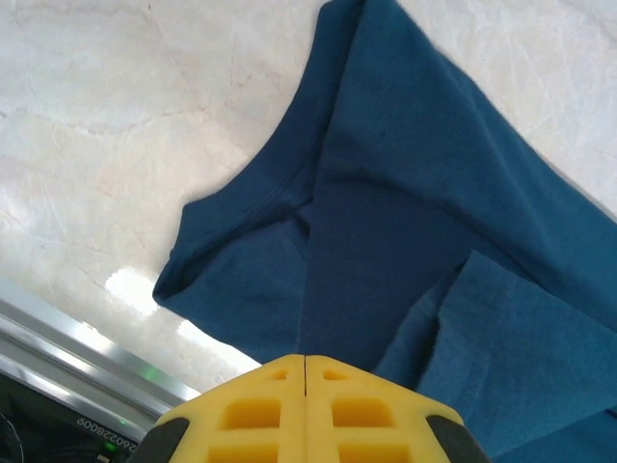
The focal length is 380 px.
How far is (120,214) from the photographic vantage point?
0.22 m

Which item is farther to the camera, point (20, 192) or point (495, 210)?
point (495, 210)

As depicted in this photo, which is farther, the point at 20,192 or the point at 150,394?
the point at 150,394

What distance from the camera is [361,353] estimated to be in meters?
0.23

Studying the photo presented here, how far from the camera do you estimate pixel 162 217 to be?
22.6 cm

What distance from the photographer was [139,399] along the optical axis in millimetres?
248

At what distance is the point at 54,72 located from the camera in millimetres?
209

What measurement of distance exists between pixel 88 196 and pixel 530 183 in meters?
0.28

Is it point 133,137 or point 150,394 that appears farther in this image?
point 150,394

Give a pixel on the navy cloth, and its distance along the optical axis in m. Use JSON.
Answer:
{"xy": [415, 222], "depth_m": 0.239}

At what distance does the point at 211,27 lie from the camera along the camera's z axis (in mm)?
218

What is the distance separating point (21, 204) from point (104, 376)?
12.0 centimetres

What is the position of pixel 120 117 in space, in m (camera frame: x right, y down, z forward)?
(-0.105, -0.067, 0.217)

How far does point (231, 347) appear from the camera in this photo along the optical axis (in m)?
0.24

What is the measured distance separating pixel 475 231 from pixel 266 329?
5.87 inches

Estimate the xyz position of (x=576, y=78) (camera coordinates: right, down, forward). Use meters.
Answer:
(0.184, -0.104, 0.253)

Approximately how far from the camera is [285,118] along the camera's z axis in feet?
0.74

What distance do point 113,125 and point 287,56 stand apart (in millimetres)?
110
